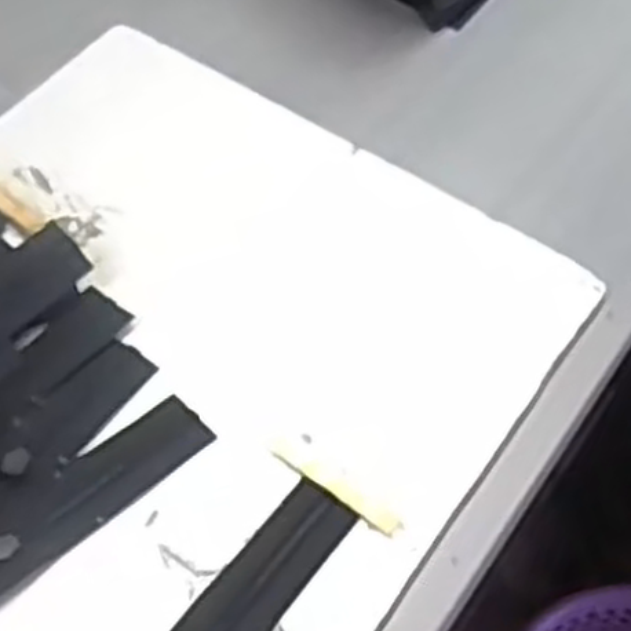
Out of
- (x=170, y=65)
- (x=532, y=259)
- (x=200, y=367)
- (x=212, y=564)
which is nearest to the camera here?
(x=212, y=564)

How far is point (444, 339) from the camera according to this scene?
1.741 ft

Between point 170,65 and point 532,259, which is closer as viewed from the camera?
point 532,259

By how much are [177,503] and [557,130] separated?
0.335 m

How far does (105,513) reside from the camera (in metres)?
0.460

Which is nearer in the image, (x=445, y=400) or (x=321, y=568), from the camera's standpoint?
(x=321, y=568)

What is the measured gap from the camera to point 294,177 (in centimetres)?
57.9

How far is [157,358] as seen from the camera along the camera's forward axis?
1.663ft

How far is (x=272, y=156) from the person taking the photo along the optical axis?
58.8 centimetres

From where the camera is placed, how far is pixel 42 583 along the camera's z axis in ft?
1.434

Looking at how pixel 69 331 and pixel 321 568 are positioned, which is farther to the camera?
pixel 69 331

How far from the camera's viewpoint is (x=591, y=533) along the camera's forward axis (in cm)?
105.4

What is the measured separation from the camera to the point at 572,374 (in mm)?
532

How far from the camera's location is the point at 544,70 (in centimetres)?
67.9

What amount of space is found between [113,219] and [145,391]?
0.103m

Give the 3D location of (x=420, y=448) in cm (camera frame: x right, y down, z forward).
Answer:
(4.7, 6.0, 49.3)

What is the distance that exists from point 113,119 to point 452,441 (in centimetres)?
25.2

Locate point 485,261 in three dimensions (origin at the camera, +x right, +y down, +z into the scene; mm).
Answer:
(85, -27, 556)

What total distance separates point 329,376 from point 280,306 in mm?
45

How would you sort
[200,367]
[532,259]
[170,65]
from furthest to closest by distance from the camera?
1. [170,65]
2. [532,259]
3. [200,367]

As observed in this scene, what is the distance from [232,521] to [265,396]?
0.206 ft

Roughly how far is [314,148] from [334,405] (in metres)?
0.160

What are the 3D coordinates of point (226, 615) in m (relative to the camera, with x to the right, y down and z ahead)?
(-0.036, 0.121, 0.436)
